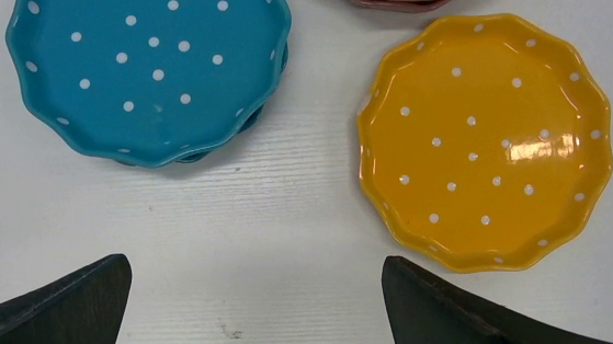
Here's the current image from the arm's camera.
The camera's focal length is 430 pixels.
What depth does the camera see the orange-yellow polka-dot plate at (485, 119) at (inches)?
around 12.9 in
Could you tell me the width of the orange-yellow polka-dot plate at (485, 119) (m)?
around 0.185 m
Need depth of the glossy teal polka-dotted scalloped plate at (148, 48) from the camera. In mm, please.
around 307 mm
